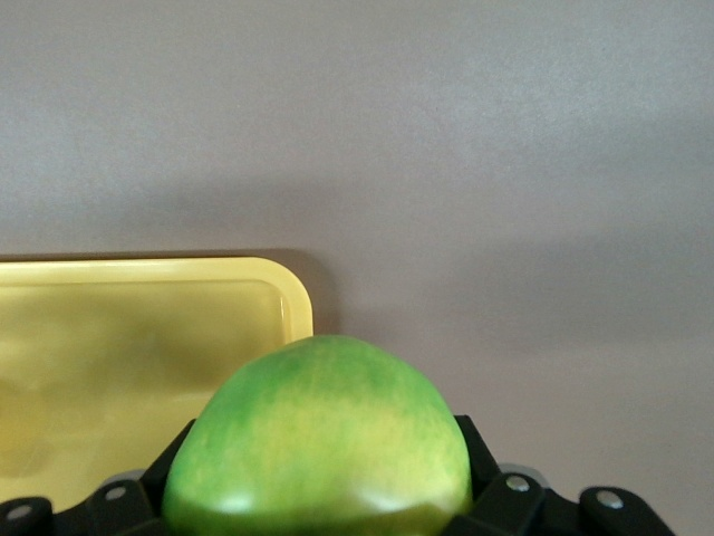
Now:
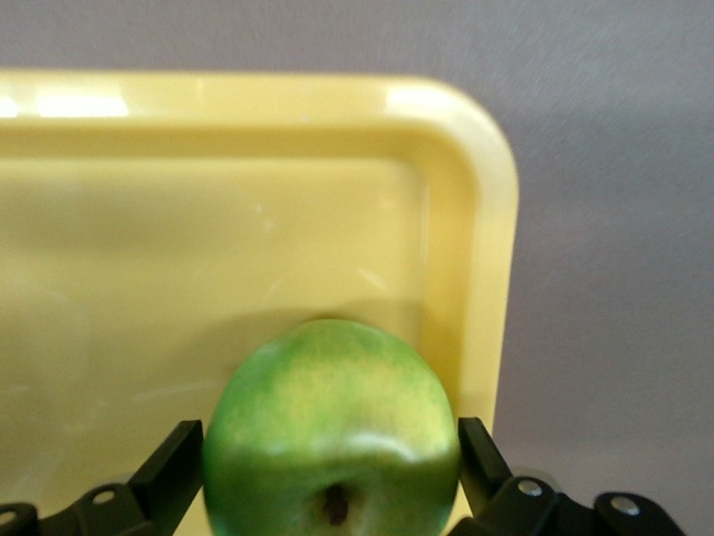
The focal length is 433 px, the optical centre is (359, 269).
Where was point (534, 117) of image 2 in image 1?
[336, 259]
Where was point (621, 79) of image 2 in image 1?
[382, 239]
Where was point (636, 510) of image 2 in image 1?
on the gripper
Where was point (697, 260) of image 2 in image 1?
[447, 330]
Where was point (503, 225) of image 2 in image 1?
[303, 322]
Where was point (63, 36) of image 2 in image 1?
[104, 233]
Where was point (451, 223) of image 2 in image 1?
[286, 318]
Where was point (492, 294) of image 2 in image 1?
hidden
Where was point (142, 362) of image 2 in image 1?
[142, 383]
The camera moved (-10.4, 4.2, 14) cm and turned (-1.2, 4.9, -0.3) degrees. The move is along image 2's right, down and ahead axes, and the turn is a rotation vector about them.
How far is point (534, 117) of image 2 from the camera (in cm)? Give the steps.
Match in image 1: (336, 259)
Lens distortion: small
Without the rotation = (336, 259) rotated by (1.2, -4.9, 0.3) degrees = (299, 250)
Disparity in x = 299 - 534 = -235 px
Pixels from centre = 299 - 359 = -60 px
Depth = (focal length × move right - pixels from centre × move ahead) / disparity = (433 × (-10.4) - (-60) × 14) / (-235) = (-4503.2 - (-840)) / (-235) = -3663.2 / (-235) = 15.6 cm
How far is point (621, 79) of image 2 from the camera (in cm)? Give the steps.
Match in image 1: (382, 239)
Lens distortion: small
Without the rotation = (382, 239) rotated by (1.2, -4.9, 0.3) degrees = (345, 230)
Disparity in x = 345 - 621 = -276 px
Pixels from centre = 345 - 359 = -14 px
Depth = (focal length × move right - pixels from centre × move ahead) / disparity = (433 × (-10.4) - (-14) × 14) / (-276) = (-4503.2 - (-196)) / (-276) = -4307.2 / (-276) = 15.6 cm
